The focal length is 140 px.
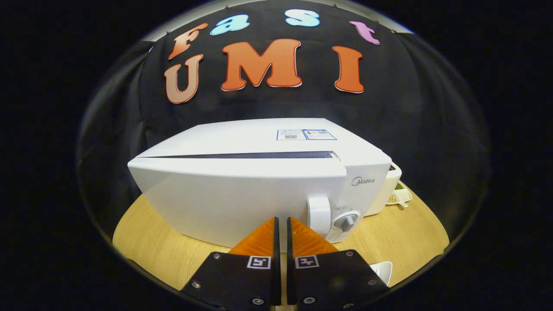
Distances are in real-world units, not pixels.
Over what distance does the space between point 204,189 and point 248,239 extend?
0.081 meters

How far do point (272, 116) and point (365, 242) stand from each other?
1.989 ft

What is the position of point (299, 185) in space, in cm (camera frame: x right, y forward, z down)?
(1.7, 13.0, 2.6)

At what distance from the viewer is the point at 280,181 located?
0.128 m

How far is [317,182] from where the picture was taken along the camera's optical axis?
0.421 ft

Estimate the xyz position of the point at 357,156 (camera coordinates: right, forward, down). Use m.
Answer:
(0.084, 0.140, -0.006)

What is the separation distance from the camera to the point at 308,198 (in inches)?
5.47

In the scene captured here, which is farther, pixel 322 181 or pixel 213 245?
pixel 213 245

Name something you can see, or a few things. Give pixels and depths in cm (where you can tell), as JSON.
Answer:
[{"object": "wooden worktop", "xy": [147, 242]}, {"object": "grey dial", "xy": [347, 221], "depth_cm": 16.9}, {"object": "round white handle", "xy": [319, 216], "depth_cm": 12.6}, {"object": "cream container", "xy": [386, 190], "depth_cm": 26.0}]

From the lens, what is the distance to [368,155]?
14.3 centimetres

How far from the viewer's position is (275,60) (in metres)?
0.446

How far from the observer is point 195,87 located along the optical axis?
19.90 inches

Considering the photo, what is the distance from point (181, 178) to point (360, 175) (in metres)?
0.202

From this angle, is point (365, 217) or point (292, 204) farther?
point (365, 217)

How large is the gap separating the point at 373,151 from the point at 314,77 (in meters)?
0.511

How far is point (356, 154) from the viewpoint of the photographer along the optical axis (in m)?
0.144

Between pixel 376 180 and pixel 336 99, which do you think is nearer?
pixel 376 180

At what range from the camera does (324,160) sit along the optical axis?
0.446 ft
